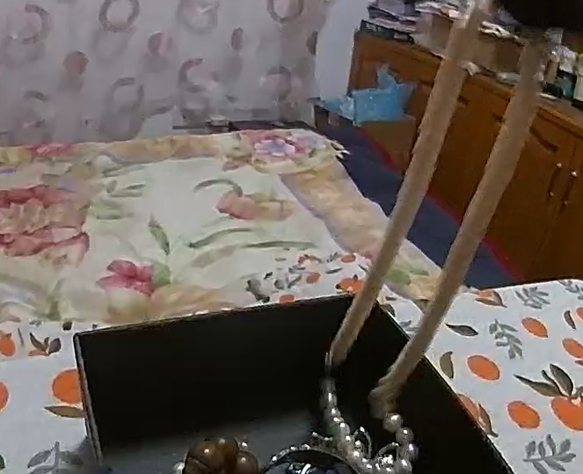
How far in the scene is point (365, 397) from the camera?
231 millimetres

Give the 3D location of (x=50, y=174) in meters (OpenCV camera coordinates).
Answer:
(-0.511, -0.151, 1.087)

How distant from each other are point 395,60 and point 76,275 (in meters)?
1.624

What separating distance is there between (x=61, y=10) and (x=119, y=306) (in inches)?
55.50

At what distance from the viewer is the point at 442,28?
69.88 inches

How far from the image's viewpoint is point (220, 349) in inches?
8.28

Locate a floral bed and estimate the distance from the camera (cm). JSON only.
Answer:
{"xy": [67, 221], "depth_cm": 93.0}

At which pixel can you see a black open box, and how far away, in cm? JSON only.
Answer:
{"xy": [471, 449], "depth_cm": 17.7}

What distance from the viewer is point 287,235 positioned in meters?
0.984

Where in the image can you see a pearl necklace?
(357,440)

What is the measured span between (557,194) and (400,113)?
2.276ft

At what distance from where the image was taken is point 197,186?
1.121 metres

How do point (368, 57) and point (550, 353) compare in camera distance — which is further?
point (368, 57)

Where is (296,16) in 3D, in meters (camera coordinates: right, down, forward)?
(0.041, -0.873, 2.011)

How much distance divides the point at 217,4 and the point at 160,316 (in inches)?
60.52

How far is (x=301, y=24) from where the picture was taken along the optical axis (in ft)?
6.673

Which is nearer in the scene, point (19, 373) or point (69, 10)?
point (19, 373)

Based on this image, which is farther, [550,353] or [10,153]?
[10,153]

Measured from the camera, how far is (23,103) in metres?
1.739

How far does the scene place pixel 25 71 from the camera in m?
1.693
